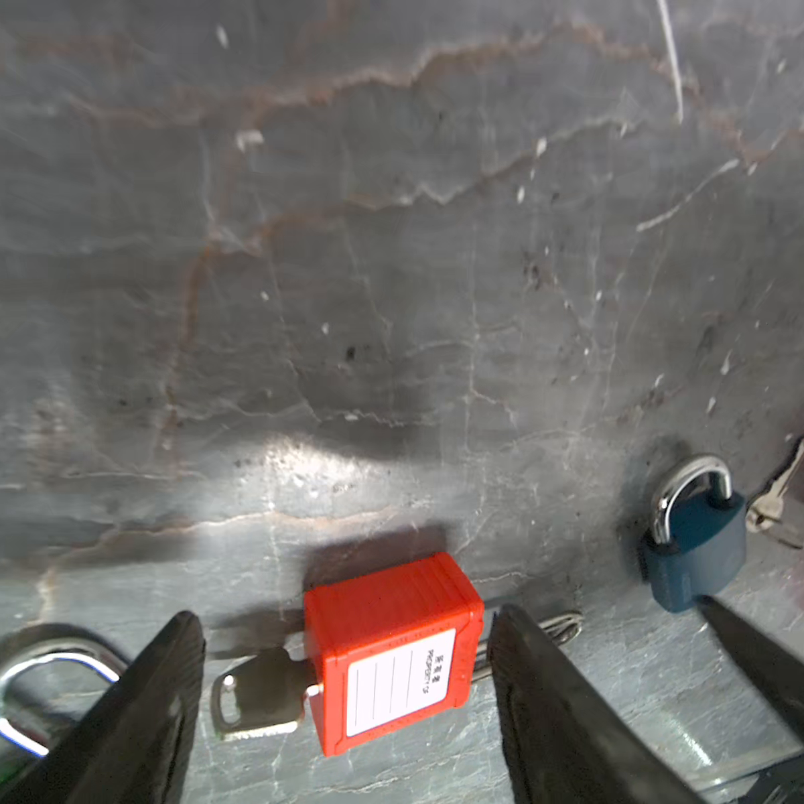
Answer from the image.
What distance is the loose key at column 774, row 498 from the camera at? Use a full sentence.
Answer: The estimated depth of the loose key at column 774, row 498 from the camera is 18.5 centimeters.
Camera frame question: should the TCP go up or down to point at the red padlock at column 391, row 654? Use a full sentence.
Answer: In this camera frame, the fingers aim at the red padlock at column 391, row 654 once they move down.
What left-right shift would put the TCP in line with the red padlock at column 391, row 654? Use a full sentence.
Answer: The lateral move that lines the hand up with the red padlock at column 391, row 654 is 1.2 centimeters to the right.
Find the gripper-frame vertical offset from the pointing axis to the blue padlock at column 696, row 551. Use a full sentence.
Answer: The up/down move of the end effector in its own frame that lines it up with the blue padlock at column 696, row 551 is 3.1 centimeters down.
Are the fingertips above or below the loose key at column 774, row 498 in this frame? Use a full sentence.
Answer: In the frame, the fingertips are below the loose key at column 774, row 498.
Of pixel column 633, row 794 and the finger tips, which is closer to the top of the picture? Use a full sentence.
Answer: The finger tips are closer to the top edge than pixel column 633, row 794.
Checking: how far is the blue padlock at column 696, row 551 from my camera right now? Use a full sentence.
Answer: The distance between the lens and the blue padlock at column 696, row 551 is 15.6 centimeters.
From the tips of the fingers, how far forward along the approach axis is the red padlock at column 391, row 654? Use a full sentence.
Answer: In the gripper's forward direction, the gap from the tips to the red padlock at column 391, row 654 measures 1.1 centimeters.
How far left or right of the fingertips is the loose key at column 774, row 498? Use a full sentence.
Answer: Lining my fingers up with the loose key at column 774, row 498 takes a sideways move of 17.7 centimeters to the right.
